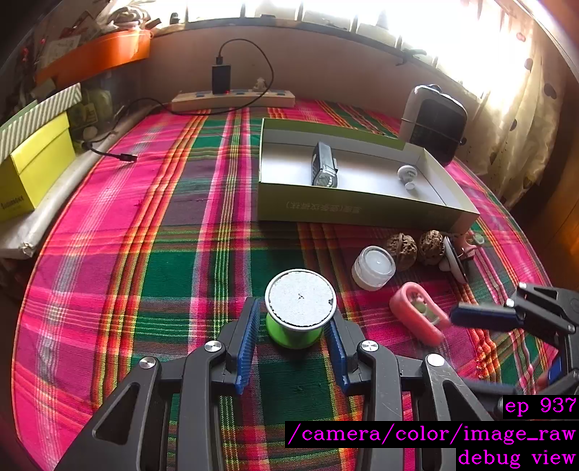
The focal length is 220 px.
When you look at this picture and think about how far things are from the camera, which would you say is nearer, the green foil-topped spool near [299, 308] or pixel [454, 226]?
the green foil-topped spool near [299, 308]

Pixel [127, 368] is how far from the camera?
89 millimetres

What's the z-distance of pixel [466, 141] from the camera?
565 millimetres

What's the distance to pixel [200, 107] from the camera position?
356 millimetres

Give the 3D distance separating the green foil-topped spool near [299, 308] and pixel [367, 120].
491 millimetres

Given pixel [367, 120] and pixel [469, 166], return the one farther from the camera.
pixel [469, 166]

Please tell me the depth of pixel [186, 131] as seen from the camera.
276 millimetres

